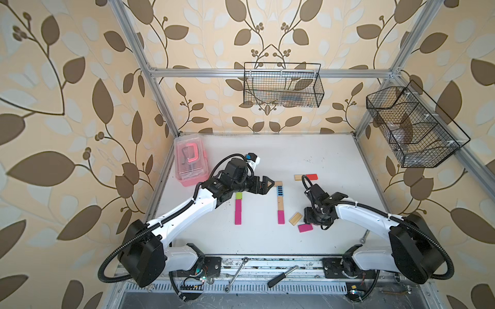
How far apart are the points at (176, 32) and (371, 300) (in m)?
1.307
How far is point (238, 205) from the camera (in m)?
0.917
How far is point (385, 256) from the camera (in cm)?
51.0
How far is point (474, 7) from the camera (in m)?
0.656
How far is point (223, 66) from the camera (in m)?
0.925
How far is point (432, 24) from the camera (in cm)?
75.5
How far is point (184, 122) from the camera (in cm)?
121.2
